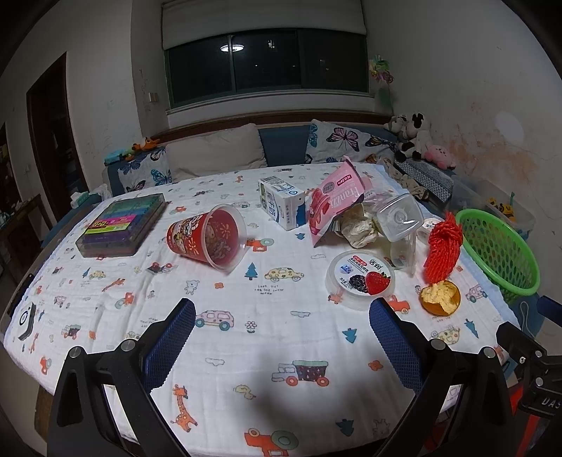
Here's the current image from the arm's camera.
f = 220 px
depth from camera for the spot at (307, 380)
6.8 in
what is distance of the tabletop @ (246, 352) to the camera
7.9 in
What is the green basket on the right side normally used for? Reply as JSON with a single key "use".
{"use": "holding or carrying items"}
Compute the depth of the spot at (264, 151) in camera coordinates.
51.2 in
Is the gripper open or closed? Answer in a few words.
The gripper is open.
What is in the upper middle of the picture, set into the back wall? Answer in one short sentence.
It is a window with dark panes.
